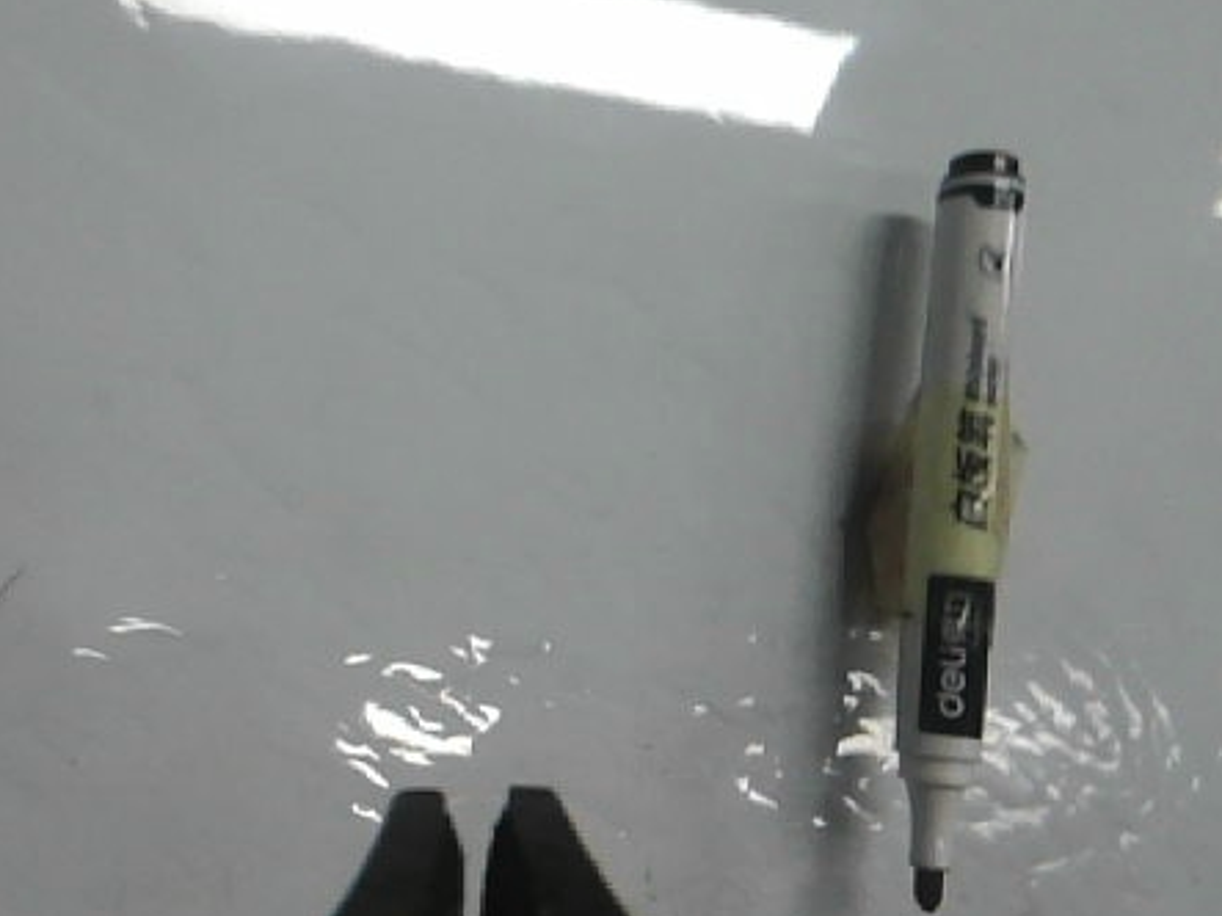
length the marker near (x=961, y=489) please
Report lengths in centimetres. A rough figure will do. 14
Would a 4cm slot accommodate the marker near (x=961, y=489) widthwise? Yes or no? Yes
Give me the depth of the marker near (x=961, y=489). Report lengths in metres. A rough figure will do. 0.24
